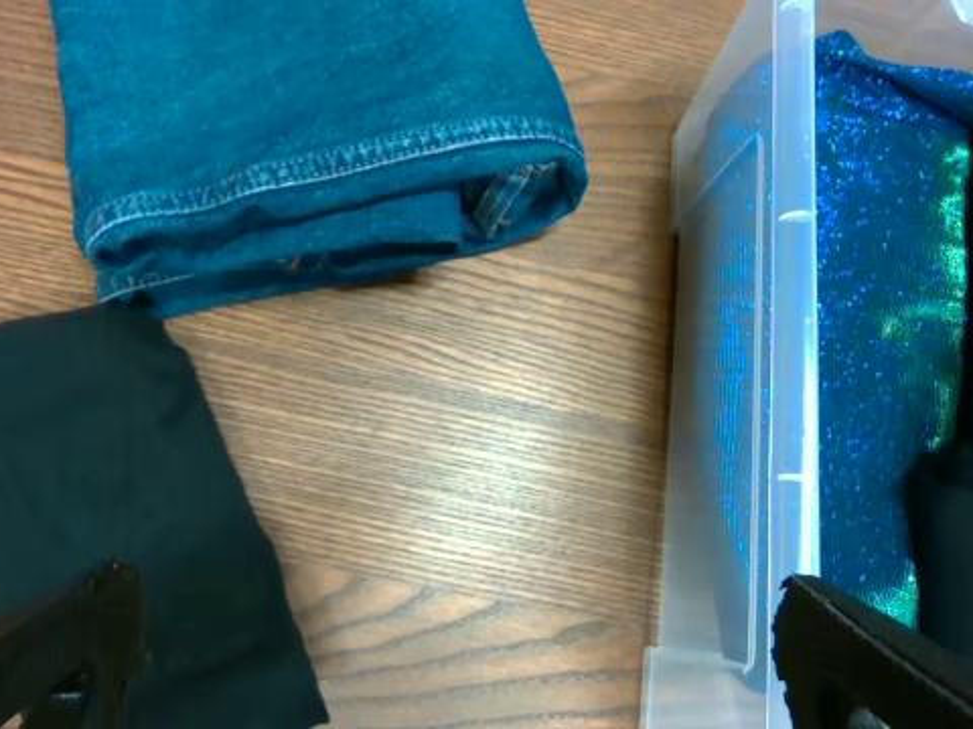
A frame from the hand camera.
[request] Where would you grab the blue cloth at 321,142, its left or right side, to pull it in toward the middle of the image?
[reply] right
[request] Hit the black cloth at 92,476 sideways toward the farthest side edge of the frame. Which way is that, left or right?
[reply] right
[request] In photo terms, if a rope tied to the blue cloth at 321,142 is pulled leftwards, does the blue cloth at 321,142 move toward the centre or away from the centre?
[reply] away from the centre
